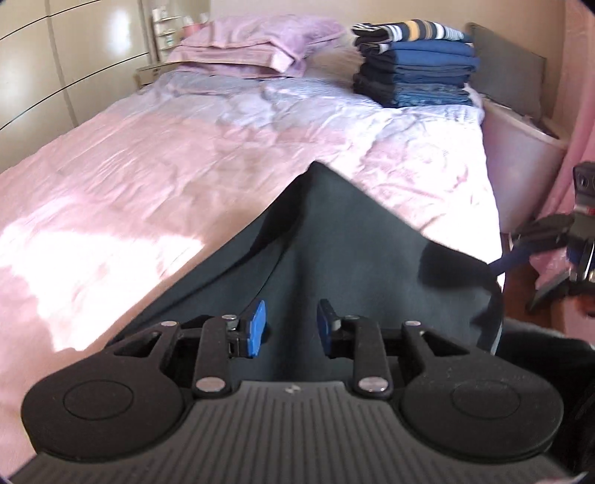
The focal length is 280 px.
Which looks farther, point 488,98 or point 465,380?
point 488,98

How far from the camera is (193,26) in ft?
4.750

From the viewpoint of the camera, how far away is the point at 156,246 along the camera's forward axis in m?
0.345

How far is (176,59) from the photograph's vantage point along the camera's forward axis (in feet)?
3.635

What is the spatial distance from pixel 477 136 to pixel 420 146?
23.5cm

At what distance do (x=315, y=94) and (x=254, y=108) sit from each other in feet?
0.648

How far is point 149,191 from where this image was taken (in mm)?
455

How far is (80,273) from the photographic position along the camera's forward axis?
1.039 ft

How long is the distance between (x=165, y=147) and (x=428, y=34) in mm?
753

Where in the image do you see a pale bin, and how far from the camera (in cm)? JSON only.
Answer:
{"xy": [521, 149], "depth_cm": 71.8}

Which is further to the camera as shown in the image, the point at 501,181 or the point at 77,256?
the point at 501,181

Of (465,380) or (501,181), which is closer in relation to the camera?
(465,380)

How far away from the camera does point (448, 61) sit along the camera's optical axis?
0.591m

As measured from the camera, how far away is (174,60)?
111.4 cm

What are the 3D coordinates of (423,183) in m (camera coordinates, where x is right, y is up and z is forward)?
(0.201, 0.086, 0.391)

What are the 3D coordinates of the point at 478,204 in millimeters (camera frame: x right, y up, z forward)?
(285, 54, 355)

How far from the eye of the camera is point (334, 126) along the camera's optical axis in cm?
54.8

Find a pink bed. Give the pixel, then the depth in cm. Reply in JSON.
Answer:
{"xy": [186, 179], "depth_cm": 47.8}

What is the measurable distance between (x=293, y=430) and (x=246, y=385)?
1.9cm

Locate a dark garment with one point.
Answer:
[335,253]
